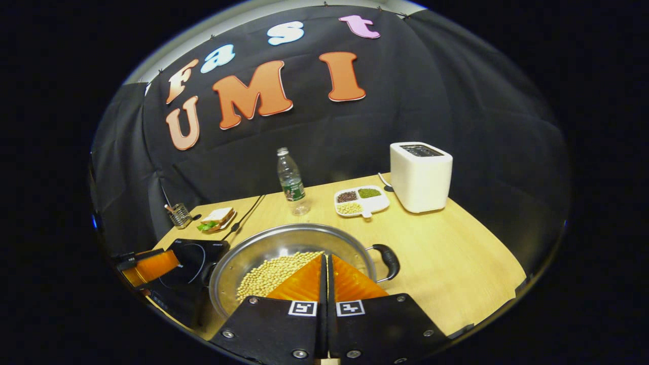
- Not the pixel distance, the real one: how far is the surface at (298,182) from the surface at (274,102), in cm?
- 42.7 cm
- Not the pixel distance, the real one: how far is the surface at (364,297) from the surface at (294,196), in cm?
- 39.4 cm
- Not the pixel distance, the real one: how far is the surface at (363,215) from the surface at (232,147), in cm?
- 64.2 cm
- Of the surface at (232,147) and the surface at (294,196), which lies nearer to the camera?
- the surface at (294,196)
- Please report the distance between the lens and the surface at (274,102). [cm]
- 57.2 cm
- in the picture how much farther away the surface at (312,98) is than the surface at (363,215)
[cm]
- 19.3 cm
